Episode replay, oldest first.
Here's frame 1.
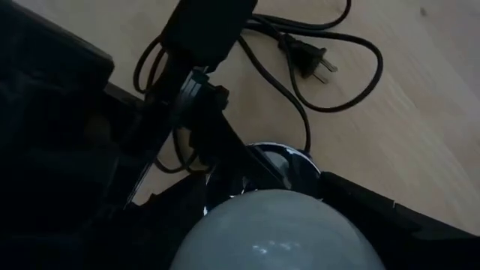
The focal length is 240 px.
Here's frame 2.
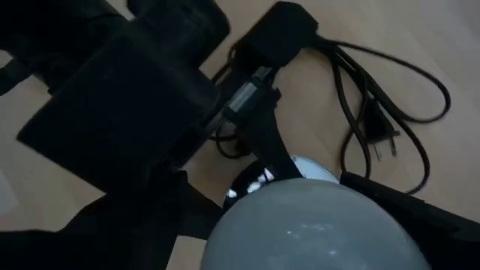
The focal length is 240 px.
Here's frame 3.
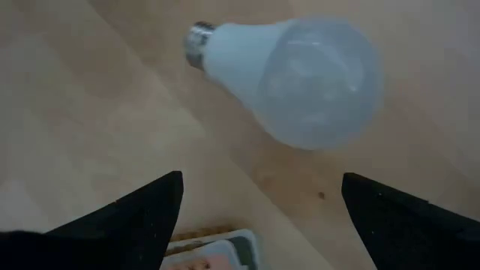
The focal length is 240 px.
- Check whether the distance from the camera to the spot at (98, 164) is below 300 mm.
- Yes.
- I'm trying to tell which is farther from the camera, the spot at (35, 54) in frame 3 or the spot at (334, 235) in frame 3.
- The spot at (35, 54) in frame 3.
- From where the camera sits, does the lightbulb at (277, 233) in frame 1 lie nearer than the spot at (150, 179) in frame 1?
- Yes.
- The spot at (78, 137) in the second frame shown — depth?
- 64 mm.
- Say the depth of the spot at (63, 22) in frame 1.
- 223 mm.
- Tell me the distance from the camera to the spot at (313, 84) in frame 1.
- 203 mm.
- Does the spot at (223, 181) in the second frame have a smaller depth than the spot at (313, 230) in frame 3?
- No.
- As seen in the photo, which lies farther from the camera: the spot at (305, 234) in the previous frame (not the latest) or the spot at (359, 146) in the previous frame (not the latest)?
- The spot at (359, 146) in the previous frame (not the latest).
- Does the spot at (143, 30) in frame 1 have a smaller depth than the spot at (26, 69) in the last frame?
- No.
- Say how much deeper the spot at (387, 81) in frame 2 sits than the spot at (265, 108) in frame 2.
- 87 mm.
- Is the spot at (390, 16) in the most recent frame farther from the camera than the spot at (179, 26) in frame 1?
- Yes.
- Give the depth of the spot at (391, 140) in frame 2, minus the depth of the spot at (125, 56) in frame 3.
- 42 mm.
